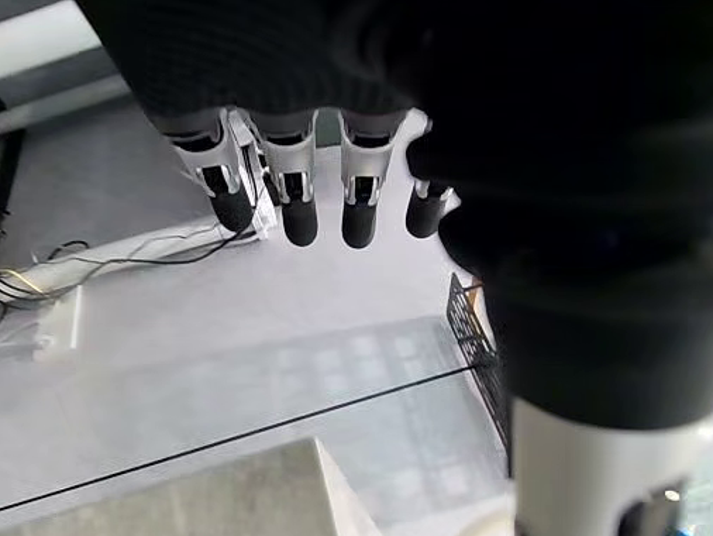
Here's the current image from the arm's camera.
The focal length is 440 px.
The point at 35,487 and the point at 646,461: which one is nearer to the camera?
Answer:
the point at 646,461
How far is the point at 243,0 from where the picture was taken (mm)?
Answer:
58 mm
Is the distance from the camera to the point at 236,492 greater than the distance to the point at 379,322? Answer yes or no.
Answer:
no
